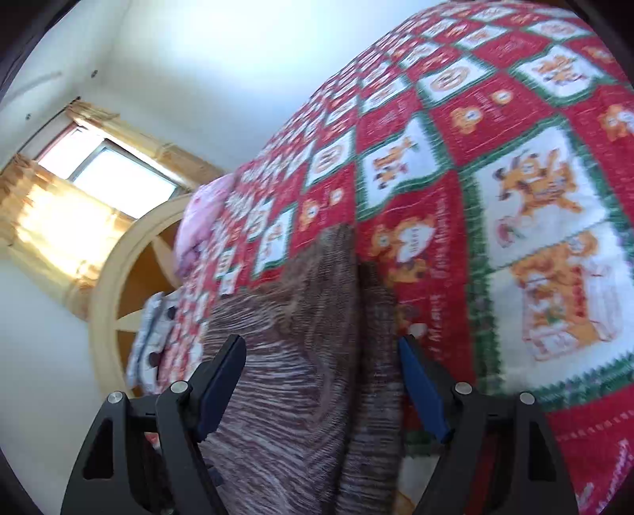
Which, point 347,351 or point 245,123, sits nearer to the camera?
point 347,351

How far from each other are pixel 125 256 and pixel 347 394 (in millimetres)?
1584

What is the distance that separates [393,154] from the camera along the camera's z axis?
0.19m

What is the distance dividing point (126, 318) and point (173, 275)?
41.4 centimetres

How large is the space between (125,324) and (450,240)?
1.54 m

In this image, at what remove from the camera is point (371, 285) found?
144 mm

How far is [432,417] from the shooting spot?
0.07 metres

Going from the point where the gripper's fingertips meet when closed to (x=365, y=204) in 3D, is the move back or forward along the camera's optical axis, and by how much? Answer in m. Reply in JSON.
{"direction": "forward", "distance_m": 0.064}

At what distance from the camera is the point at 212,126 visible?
1770 millimetres

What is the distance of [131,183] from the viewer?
4.540 ft

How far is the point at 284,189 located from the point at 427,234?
0.29 metres

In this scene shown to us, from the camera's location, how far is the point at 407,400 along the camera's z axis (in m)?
0.10

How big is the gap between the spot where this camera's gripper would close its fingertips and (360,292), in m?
0.04

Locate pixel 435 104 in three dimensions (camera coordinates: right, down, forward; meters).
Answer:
(0.112, -0.160, 0.172)

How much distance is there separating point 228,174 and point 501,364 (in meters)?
1.52

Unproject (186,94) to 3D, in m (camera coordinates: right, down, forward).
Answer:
(-1.168, -1.562, 1.476)

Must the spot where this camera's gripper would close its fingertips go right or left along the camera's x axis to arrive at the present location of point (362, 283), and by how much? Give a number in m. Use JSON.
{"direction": "right", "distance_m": 0.025}

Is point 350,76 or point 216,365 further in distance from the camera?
point 350,76

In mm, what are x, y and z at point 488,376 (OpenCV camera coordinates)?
(70, 43, 76)

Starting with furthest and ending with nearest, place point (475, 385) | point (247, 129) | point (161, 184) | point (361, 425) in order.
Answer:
point (247, 129)
point (161, 184)
point (361, 425)
point (475, 385)

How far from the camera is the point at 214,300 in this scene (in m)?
0.48

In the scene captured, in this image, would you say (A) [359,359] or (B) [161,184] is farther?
(B) [161,184]

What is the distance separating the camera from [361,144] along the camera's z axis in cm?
24.6

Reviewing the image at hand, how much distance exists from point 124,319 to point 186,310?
73.0cm

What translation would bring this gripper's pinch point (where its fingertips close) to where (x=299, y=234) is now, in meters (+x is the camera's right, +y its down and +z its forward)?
(-0.022, -0.077, 0.133)

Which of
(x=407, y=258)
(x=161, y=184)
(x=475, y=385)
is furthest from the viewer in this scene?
(x=161, y=184)

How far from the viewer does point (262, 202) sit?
510mm
